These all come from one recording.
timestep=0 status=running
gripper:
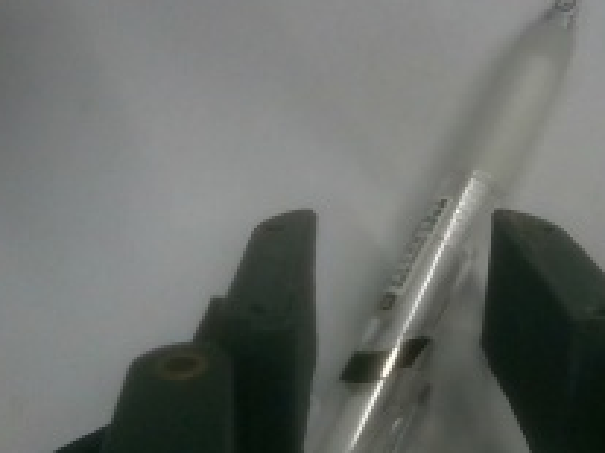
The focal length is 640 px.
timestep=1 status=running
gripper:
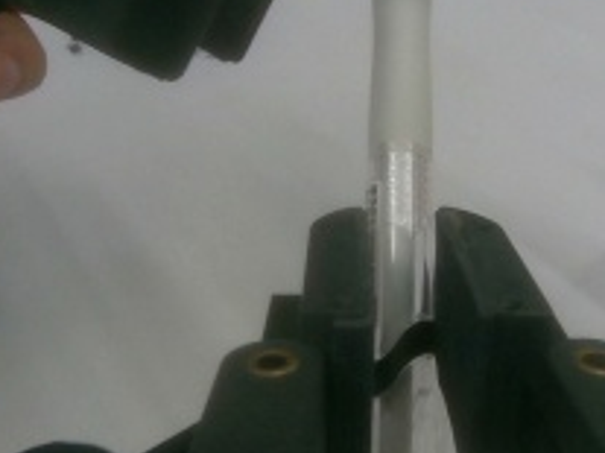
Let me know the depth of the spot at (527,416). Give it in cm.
6.9cm

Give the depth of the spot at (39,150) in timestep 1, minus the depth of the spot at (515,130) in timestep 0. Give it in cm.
17.4cm

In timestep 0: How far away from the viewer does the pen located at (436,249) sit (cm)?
11.6cm

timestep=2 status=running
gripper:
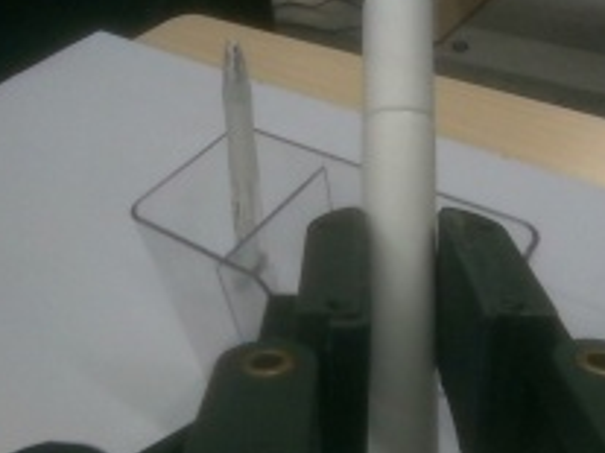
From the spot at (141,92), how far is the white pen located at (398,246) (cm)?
44.4cm

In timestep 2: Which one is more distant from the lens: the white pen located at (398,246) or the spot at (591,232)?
the spot at (591,232)

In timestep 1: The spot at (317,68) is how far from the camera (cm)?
35.4cm

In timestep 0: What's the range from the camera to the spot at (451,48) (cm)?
13.5cm

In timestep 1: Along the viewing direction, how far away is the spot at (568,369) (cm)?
6.3cm

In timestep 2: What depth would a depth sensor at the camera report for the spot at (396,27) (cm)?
9.3cm

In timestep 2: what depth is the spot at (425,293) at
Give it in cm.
9.1cm

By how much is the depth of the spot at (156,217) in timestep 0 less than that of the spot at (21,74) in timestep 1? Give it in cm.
3.9cm

